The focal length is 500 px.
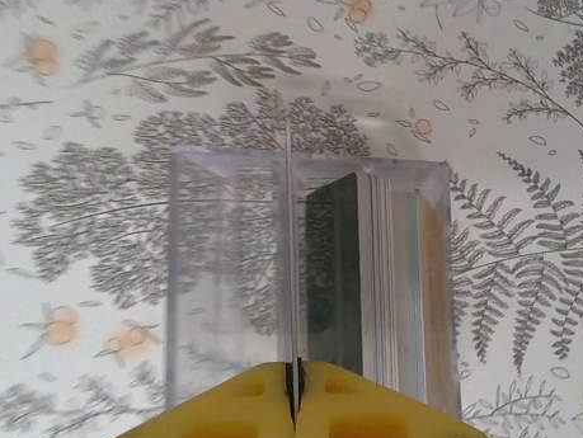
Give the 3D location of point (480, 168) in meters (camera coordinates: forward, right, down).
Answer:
(0.236, 0.090, -0.024)

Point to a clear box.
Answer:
[226,276]

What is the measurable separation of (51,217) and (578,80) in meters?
0.260

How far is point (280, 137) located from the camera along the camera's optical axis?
22.4 cm

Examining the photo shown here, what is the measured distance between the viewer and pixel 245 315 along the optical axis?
0.213m

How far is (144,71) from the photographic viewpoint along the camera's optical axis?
0.715 ft

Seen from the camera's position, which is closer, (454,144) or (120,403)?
(120,403)

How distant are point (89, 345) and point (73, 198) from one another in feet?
0.202

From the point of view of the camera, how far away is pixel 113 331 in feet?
0.673

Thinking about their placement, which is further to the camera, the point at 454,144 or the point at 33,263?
the point at 454,144

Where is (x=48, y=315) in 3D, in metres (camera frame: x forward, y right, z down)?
(0.202, -0.099, 0.039)

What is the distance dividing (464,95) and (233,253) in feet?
0.440

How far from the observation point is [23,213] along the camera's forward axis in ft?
0.672

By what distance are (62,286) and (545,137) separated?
23.3 centimetres

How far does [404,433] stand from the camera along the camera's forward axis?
6.8 cm

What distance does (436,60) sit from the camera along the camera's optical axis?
0.238 meters

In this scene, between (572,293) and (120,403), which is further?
(572,293)

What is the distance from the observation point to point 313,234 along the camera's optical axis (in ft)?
0.704
